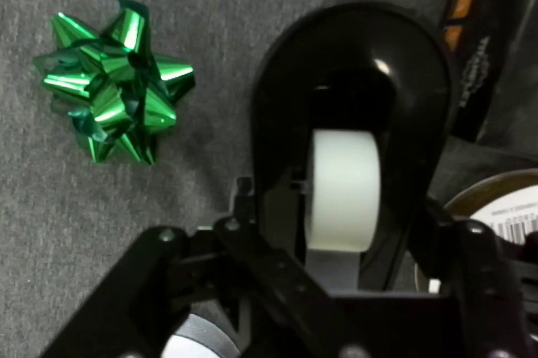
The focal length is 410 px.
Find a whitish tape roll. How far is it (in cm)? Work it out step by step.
Pixel: (343, 174)
Edges: (340, 251), (346, 131)
Span in pixels = sqrt((346 - 340)^2 + (251 - 131)^2) = 120 px
Real span: about 4.0 cm
Depth = focal length * real span / span in pixels = 410 * 4.0 / 120 = 13.7 cm
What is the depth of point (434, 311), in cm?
9.2
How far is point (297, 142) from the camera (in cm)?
13.5
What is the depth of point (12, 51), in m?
0.187
